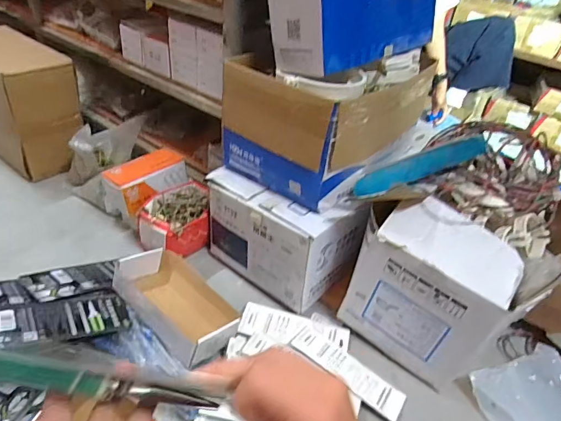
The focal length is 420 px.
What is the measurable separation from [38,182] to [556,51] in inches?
69.44

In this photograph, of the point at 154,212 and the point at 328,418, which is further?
the point at 154,212

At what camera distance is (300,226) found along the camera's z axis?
2.637 ft

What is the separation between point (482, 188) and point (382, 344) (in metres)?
0.361

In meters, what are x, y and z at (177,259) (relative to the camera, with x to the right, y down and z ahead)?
(-0.230, 0.109, 0.933)

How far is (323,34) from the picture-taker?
694mm

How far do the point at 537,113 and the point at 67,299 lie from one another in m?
1.667

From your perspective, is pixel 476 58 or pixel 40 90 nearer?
pixel 40 90

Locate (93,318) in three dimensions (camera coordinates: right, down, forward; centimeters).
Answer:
(-34.3, 19.9, 76.6)

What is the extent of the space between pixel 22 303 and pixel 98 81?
0.813 m

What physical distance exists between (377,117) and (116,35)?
712 mm

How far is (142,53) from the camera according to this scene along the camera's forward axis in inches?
40.93

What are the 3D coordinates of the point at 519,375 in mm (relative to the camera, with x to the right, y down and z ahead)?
(465, 322, 814)

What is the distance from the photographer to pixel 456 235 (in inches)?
28.40

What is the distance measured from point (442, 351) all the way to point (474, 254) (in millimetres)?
198

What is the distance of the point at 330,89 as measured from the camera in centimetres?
74.1

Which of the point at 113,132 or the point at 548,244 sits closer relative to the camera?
the point at 548,244

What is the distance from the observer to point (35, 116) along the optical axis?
1114mm

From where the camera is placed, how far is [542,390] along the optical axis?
79.3 centimetres

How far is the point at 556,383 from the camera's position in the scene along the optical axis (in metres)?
0.793

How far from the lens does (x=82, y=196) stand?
117.1cm

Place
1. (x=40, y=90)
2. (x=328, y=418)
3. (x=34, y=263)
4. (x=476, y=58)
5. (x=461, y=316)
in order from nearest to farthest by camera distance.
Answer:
(x=328, y=418)
(x=461, y=316)
(x=34, y=263)
(x=40, y=90)
(x=476, y=58)

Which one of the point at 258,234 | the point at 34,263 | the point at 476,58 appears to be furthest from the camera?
the point at 476,58
